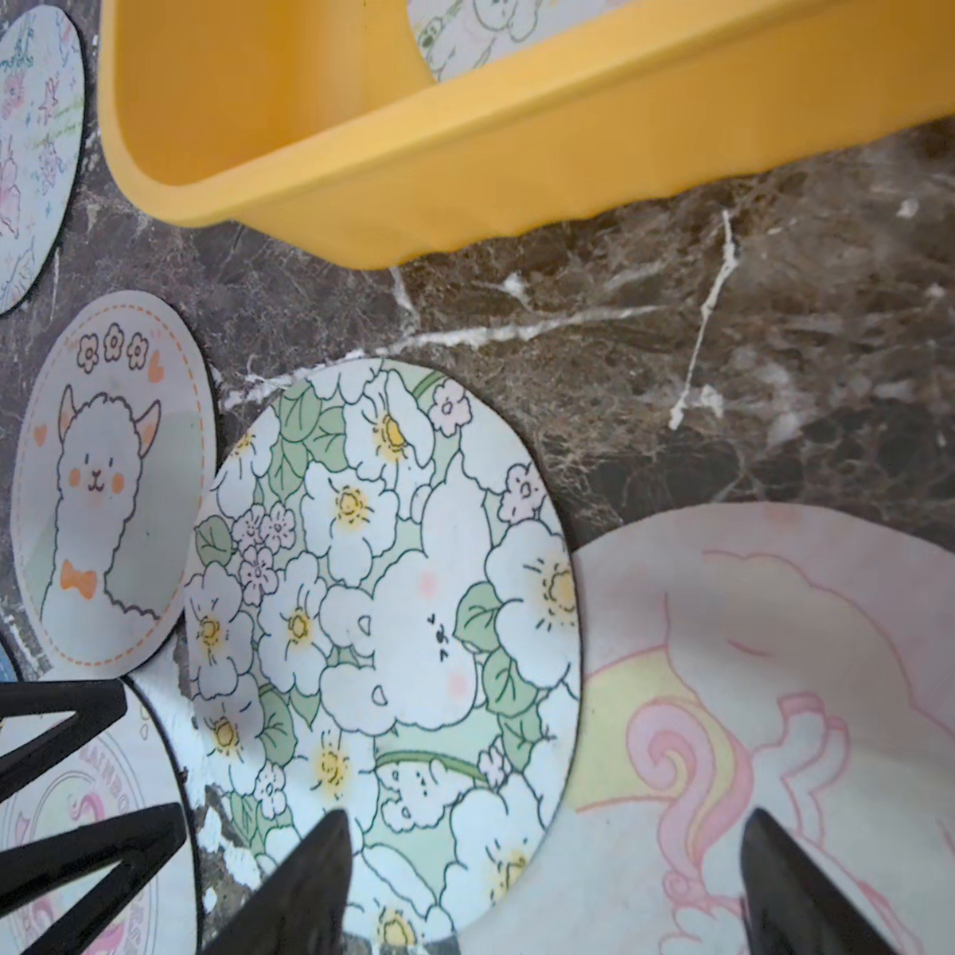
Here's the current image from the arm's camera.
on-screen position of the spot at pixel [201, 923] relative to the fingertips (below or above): below
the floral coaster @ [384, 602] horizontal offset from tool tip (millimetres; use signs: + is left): +59
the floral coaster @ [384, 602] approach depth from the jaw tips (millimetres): 84
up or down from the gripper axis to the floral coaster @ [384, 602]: down
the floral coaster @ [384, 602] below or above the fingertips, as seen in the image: above
